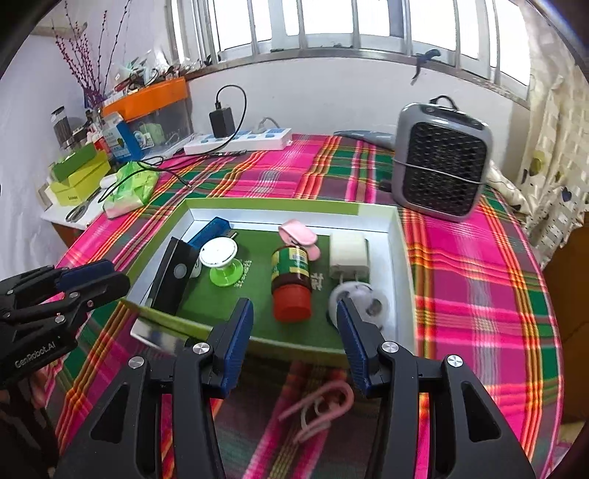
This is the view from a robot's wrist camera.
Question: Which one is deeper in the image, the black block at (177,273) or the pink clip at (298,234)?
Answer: The pink clip sits farther back.

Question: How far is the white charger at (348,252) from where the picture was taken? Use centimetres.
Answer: About 18.7 cm from the camera.

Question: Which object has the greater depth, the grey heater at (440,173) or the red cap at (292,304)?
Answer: My answer is the grey heater.

